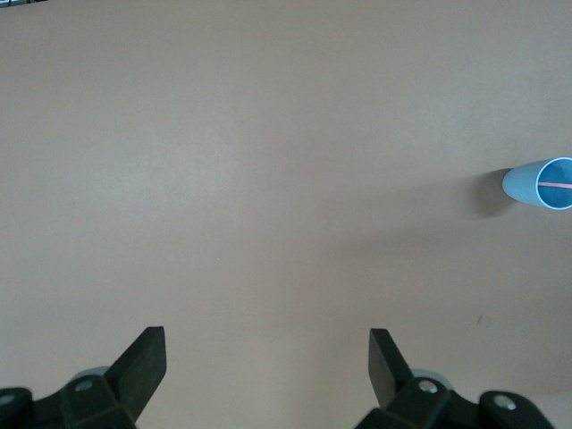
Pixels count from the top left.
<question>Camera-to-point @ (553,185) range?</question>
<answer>55.8 centimeters</answer>
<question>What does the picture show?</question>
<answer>A blue cup with something pink inside lies on a plain, pale surface, with the black gripper's two fingers at the bottom edge.</answer>
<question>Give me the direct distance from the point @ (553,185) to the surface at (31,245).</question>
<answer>91.4 centimeters</answer>
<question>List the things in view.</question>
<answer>Blue cup, thin pink item, black gripper fingers, pale surface</answer>
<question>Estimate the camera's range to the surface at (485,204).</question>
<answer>62.0 centimeters</answer>
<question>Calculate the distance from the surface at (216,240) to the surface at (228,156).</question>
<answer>15.2 centimeters</answer>
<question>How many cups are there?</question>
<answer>There is one cup.</answer>
